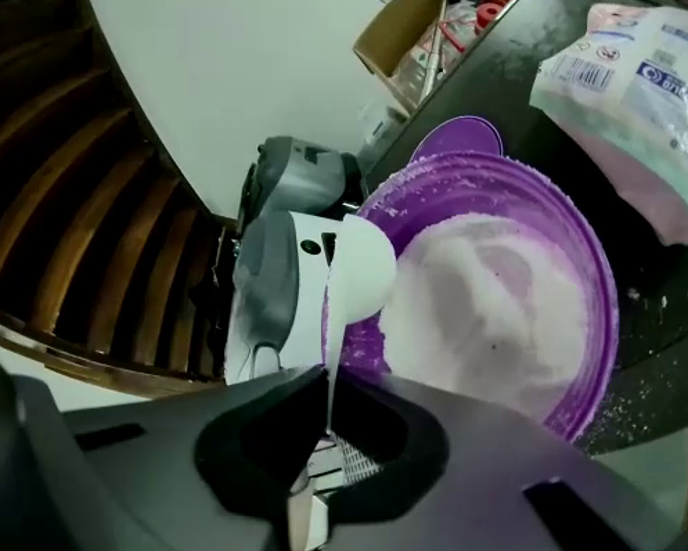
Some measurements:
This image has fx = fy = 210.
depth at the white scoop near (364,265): 10.7 centimeters
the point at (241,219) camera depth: 88.8 centimeters
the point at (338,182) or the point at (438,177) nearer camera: The point at (438,177)
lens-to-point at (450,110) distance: 26.3 centimeters
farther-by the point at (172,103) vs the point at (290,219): 16.7 centimeters
